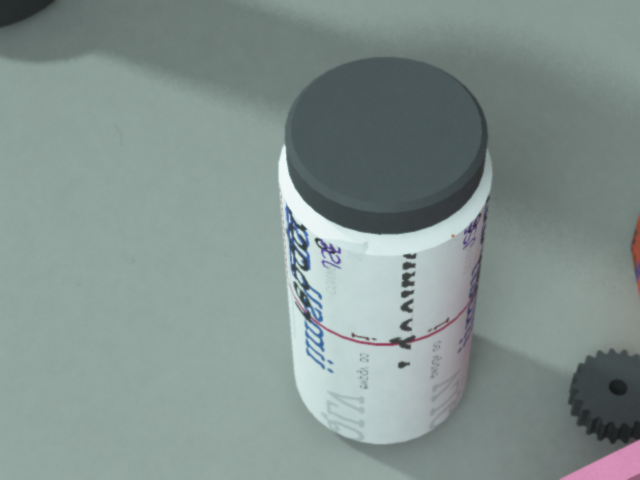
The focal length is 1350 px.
Q: Please report how much more distance separates the camera from the gear at (608, 395) than from the jar at (383, 244). Give it in cm. Answer in JSON.
A: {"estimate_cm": 10.2}
Q: Estimate how far from the lens pixel (181, 218) is. Give it in cm. Answer in JSON.
A: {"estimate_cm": 57.8}
Q: How far from the camera would you say pixel (435, 98) is (cm)? Answer in JSON.
A: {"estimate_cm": 41.6}
Q: How far would I have to move to get from the gear at (608, 395) to pixel (346, 283) in a straight line (cm)? Answer in JSON.
A: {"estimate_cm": 13.9}
Q: please estimate depth for pixel (463, 352)
Give it in cm. Answer in JSON.
A: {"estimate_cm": 48.5}
Q: What's the range from the camera to pixel (612, 370) (cm)? Answer in JSON.
A: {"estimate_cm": 51.5}
